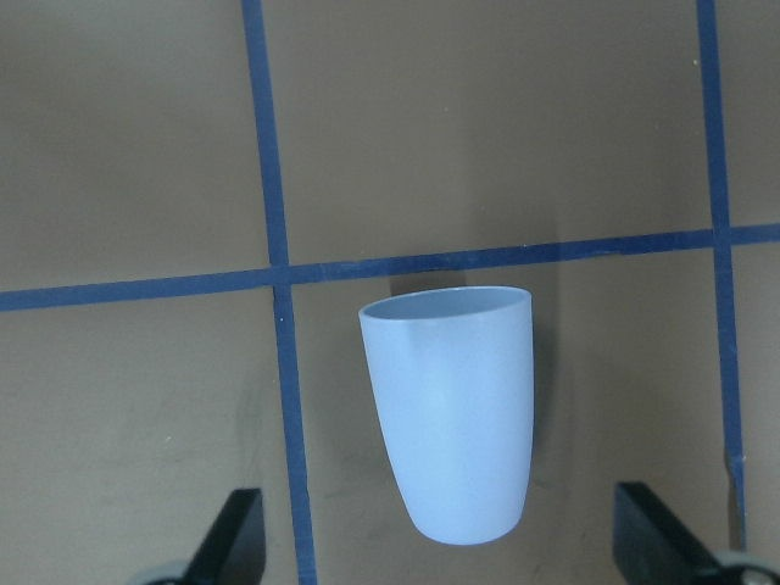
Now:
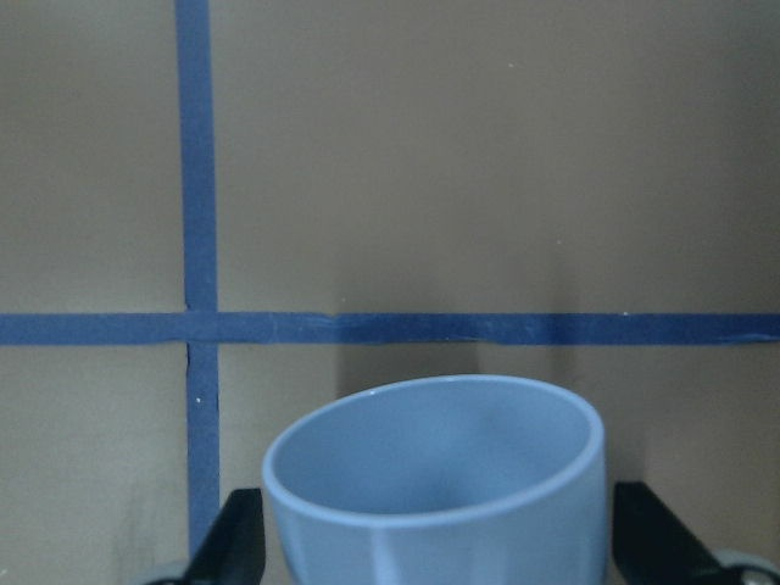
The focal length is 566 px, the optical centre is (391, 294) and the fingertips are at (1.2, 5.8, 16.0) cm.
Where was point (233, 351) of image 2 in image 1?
[300, 288]
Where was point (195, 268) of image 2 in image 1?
[274, 241]
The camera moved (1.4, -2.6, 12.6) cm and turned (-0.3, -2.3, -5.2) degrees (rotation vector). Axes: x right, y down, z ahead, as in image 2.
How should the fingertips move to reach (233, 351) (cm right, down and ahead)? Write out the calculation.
Same point in image 1: (300, 288)
Lens distortion: small
Without the rotation = (300, 288) rotated by (0.3, 2.3, 5.2) degrees = (324, 278)
Shift in x = 324 - 233 = 91 px
Pixels from centre = 324 - 391 = -67 px
Depth = (focal length * move right - pixels from centre * move ahead) / shift = (566 * 1.4 - (-67) * 12.6) / 91 = (792.4 - (-844.2)) / 91 = 1636.6 / 91 = 18.0 cm
Right of the camera = (x - centre x) * depth / focal length = (233 - 391) * 18.0 / 566 = -5.0 cm
Down from the camera = (y - centre y) * depth / focal length = (351 - 294) * 18.0 / 566 = 1.8 cm
Offset = (right, down, depth) - fingertips = (-5.0, 1.8, 18.0) - (1.2, 5.8, 16.0) = (-6.2, -4.0, 2.0) cm
If I closed now, would that point be between the fingertips? no
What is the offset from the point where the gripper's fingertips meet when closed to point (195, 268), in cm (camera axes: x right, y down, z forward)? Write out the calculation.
Same point in image 1: (274, 241)
Lens distortion: small
Without the rotation = (274, 241) rotated by (0.3, 2.3, 5.2) degrees = (303, 229)
Shift in x = 303 - 195 = 108 px
Pixels from centre = 303 - 391 = -88 px
Depth = (focal length * move right - pixels from centre * move ahead) / shift = (566 * 1.4 - (-88) * 12.6) / 108 = (792.4 - (-1108.8)) / 108 = 1901.2 / 108 = 17.6 cm
Right of the camera = (x - centre x) * depth / focal length = (195 - 391) * 17.6 / 566 = -6.1 cm
Down from the camera = (y - centre y) * depth / focal length = (268 - 294) * 17.6 / 566 = -0.8 cm
Offset = (right, down, depth) - fingertips = (-6.1, -0.8, 17.6) - (1.2, 5.8, 16.0) = (-7.3, -6.6, 1.6) cm
If I closed now, would that point be between the fingertips? no
